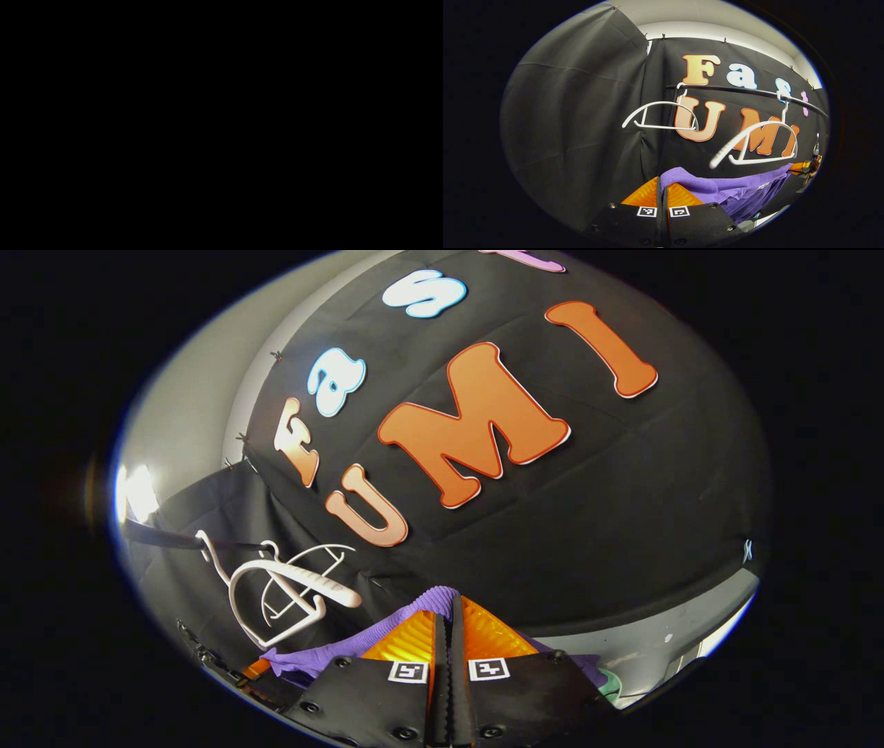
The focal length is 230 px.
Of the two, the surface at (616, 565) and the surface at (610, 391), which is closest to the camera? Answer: surface at (610, 391)
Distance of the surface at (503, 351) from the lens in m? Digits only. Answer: 0.384
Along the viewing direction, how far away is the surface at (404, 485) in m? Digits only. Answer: 0.623
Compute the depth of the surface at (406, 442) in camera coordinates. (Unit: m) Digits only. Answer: 0.554
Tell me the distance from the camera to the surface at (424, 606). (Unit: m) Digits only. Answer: 0.127
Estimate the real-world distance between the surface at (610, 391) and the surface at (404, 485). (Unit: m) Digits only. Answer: 0.629
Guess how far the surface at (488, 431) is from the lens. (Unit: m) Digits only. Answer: 0.483
